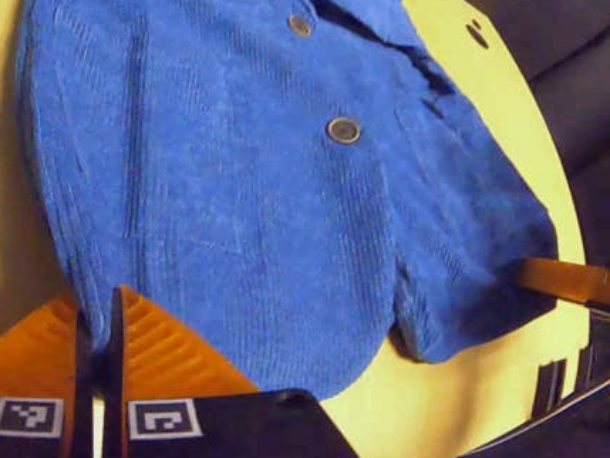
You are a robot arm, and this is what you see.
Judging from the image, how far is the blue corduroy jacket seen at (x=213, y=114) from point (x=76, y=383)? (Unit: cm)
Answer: That's roughly 19.1cm.
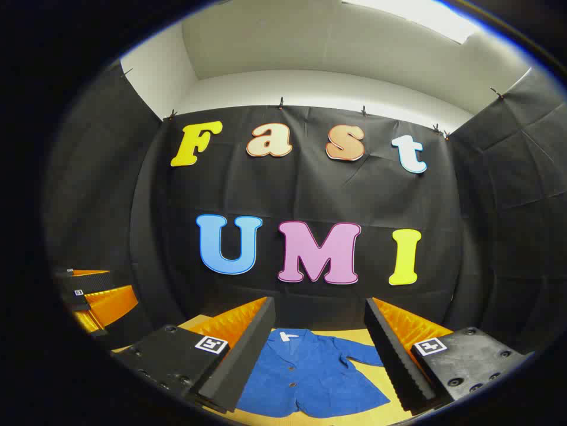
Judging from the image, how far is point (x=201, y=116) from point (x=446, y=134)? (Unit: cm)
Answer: That's roughly 179.1cm.
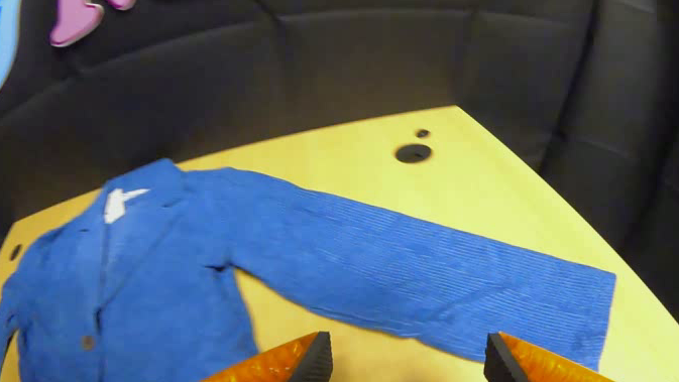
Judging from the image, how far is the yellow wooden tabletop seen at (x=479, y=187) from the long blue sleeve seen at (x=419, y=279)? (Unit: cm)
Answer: That's roughly 16.0cm.
